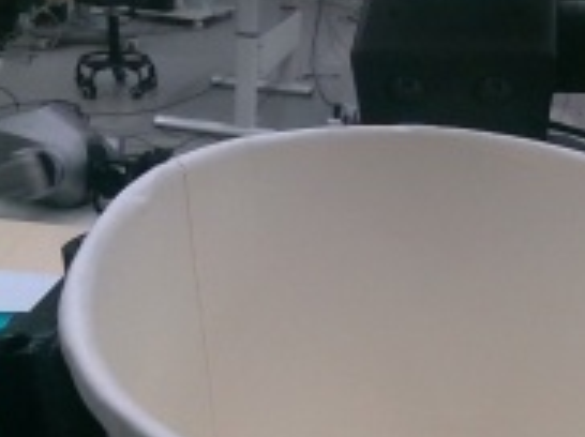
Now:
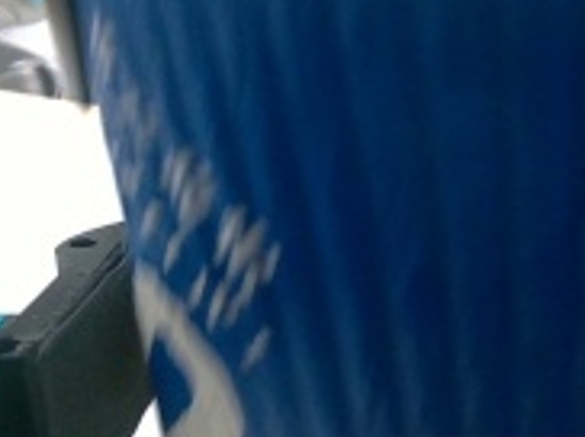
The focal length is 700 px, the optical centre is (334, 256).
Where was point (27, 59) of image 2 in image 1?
[29, 146]
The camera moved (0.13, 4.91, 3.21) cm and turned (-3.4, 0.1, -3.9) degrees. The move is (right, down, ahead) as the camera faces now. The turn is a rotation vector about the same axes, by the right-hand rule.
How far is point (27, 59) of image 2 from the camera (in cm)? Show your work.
Match in image 1: (29, 146)
Lens distortion: small
Corrected for the turn = (29, 146) rotated by (3.4, -0.1, 3.9) degrees = (34, 82)
Disparity in y = 82 − 59 = 23 px
Pixels from centre = 82 − 256 = -174 px
Depth = (focal length × move down − pixels from centre × move ahead) ÷ disparity = (700 × 4.91 − (-174) × 3.21) ÷ 23 = (3437 − (-558.54)) ÷ 23 = 3995.54 ÷ 23 = 173.7 cm
